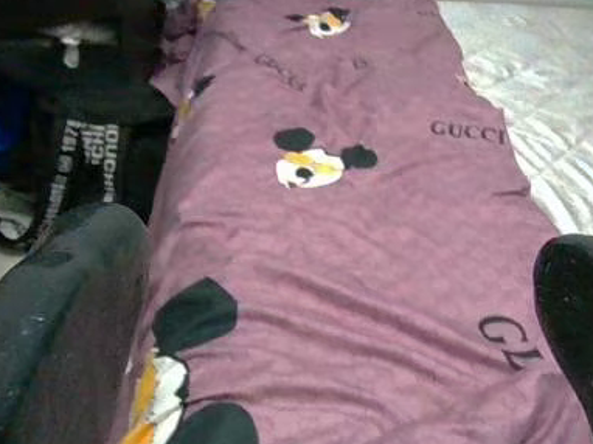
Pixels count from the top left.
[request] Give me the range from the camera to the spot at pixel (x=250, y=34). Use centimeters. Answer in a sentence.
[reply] The spot at pixel (x=250, y=34) has a depth from the camera of 109 cm.
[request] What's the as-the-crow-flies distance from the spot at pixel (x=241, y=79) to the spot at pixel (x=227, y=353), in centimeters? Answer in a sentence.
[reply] A string stretched from the spot at pixel (x=241, y=79) to the spot at pixel (x=227, y=353) would measure 53 cm.
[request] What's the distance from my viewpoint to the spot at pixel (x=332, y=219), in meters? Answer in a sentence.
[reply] The spot at pixel (x=332, y=219) is at a depth of 0.71 m.
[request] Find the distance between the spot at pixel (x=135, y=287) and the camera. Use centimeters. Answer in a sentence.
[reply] From the lens, the spot at pixel (x=135, y=287) is about 10 cm away.
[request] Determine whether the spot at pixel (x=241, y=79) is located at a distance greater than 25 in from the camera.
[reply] Yes.
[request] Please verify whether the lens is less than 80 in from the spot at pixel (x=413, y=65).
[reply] Yes.
